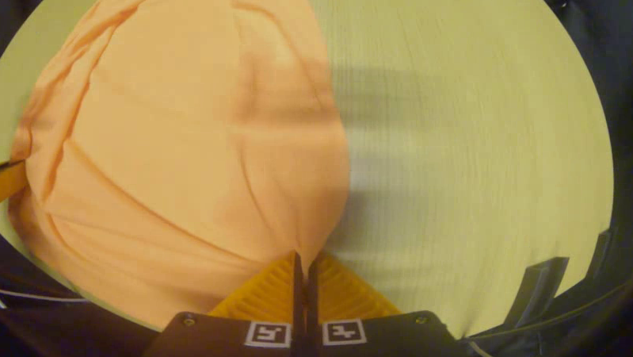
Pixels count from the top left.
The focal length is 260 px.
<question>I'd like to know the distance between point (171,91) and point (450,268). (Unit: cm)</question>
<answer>23.4 centimetres</answer>
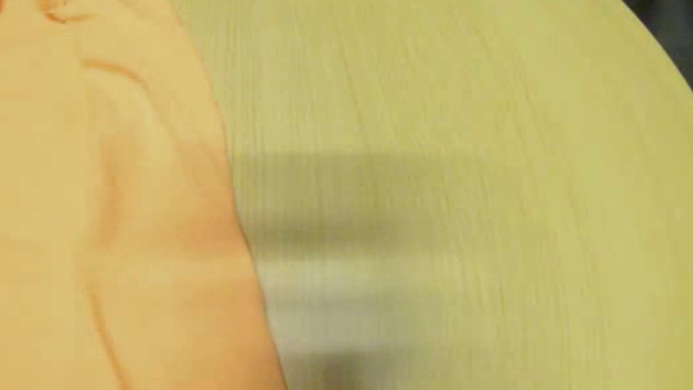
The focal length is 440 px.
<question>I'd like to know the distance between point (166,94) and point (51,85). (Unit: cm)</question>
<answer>6.9 centimetres</answer>
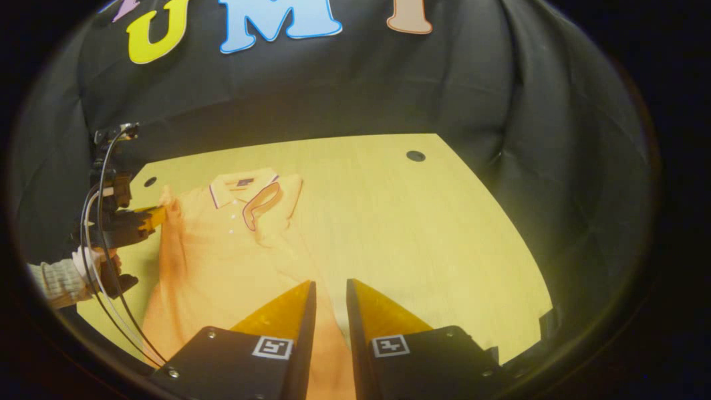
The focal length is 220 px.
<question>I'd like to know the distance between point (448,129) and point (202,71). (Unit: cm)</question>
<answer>85.6 centimetres</answer>
